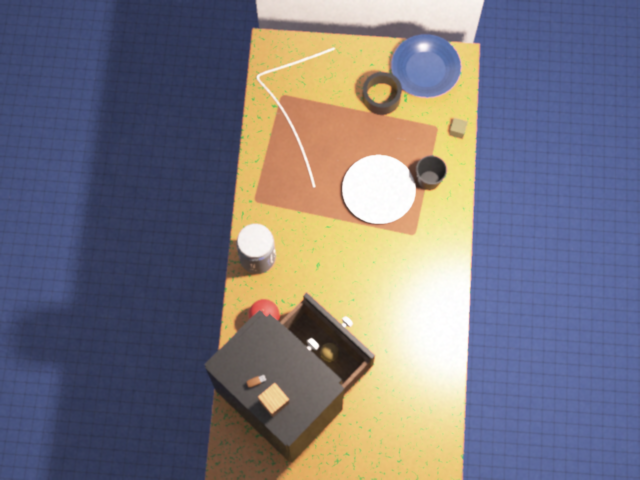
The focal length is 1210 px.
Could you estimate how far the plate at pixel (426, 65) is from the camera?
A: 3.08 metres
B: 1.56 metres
A
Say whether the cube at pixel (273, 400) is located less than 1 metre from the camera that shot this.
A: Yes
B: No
B
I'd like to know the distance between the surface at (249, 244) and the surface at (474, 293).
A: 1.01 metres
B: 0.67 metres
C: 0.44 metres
A
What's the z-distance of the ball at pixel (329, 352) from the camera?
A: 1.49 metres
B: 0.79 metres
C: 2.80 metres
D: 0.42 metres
C
